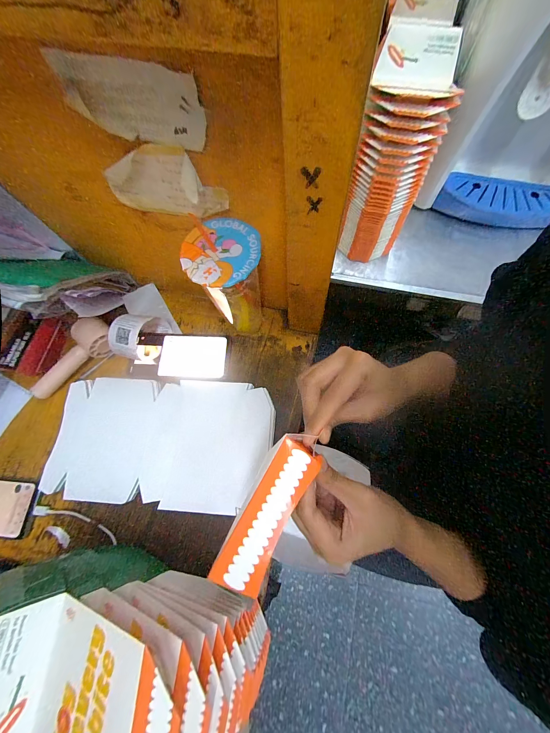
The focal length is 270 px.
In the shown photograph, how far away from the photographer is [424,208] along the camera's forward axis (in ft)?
1.762

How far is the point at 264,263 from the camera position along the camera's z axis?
448mm

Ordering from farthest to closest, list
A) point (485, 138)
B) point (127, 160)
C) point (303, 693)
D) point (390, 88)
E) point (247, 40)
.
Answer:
point (303, 693), point (485, 138), point (390, 88), point (127, 160), point (247, 40)

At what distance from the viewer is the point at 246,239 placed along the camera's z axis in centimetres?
30.5

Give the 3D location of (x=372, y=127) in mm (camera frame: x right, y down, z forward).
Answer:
(124, -306, 344)

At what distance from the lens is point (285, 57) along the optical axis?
0.150 metres

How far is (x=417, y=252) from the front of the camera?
51.6cm

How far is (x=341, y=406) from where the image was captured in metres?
0.229

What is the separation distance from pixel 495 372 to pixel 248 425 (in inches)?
13.58

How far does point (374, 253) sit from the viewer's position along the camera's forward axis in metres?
0.501

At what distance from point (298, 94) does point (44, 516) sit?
56.1 centimetres

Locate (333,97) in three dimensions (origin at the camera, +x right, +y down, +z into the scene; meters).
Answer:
(0.035, -0.162, 0.162)

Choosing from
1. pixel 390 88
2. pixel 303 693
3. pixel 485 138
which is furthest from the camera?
pixel 303 693

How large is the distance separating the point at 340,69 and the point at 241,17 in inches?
2.25

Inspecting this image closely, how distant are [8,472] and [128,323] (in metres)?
0.287

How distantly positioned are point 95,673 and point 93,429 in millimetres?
282

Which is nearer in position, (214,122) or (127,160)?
(214,122)

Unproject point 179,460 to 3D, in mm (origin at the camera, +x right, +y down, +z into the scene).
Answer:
(-141, 138, 395)

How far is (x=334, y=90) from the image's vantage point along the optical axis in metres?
0.159

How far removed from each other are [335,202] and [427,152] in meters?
0.239

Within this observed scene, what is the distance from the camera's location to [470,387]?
0.372m

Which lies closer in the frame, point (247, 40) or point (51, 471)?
point (247, 40)
